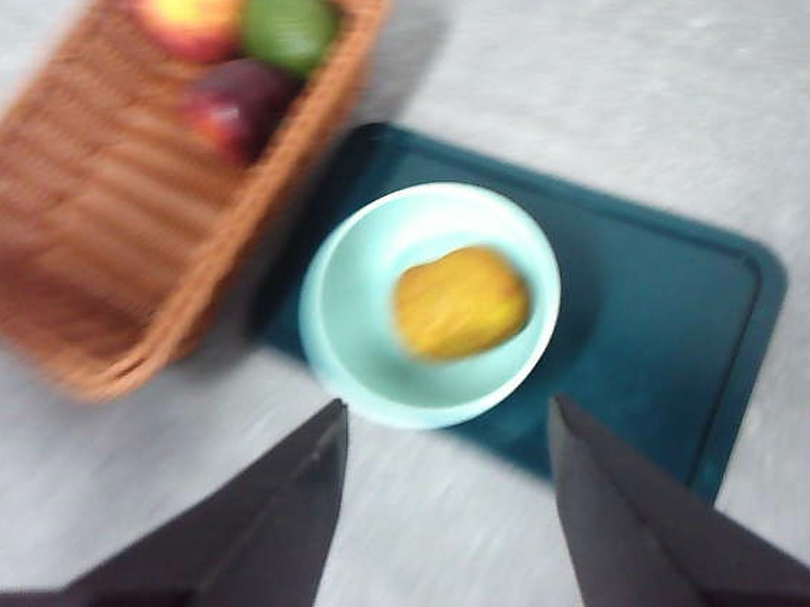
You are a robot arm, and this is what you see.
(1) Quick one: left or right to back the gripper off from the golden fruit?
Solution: right
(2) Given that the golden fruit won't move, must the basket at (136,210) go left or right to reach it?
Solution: right
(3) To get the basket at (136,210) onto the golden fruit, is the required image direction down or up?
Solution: up
